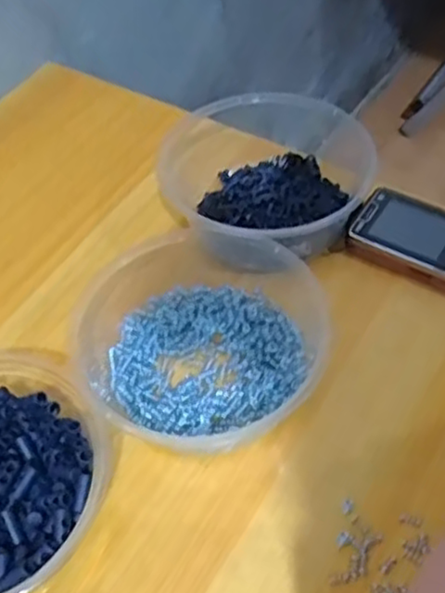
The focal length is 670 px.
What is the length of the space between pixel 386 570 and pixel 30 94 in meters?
0.484

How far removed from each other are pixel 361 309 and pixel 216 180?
16.5 cm

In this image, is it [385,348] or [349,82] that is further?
[349,82]

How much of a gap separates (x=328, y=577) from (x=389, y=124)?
3.851 feet

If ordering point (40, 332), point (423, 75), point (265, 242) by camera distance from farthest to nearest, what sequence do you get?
point (423, 75), point (40, 332), point (265, 242)

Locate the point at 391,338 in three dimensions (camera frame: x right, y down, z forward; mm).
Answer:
(107, 27, 419)

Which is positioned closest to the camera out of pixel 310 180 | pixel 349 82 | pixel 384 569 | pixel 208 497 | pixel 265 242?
pixel 384 569

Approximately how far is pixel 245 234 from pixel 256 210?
0.079 meters

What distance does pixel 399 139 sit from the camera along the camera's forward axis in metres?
1.343

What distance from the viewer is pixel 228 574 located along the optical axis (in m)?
0.340

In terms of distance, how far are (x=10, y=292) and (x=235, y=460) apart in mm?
209

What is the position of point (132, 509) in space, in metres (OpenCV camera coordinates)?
(-0.050, 0.118, 0.368)

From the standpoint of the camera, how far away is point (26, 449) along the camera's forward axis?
361mm

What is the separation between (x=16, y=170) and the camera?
55.2 cm

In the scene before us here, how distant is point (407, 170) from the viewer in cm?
133.9

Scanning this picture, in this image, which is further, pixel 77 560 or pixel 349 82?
pixel 349 82

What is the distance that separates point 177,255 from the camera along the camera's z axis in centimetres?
47.4

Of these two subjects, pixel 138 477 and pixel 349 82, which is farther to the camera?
pixel 349 82

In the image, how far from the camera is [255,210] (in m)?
0.482

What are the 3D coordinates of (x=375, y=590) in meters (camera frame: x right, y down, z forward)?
(0.077, 0.149, 0.327)

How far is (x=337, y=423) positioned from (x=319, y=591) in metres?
0.094

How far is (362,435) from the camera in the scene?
0.382 meters

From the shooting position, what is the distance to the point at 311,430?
382 mm
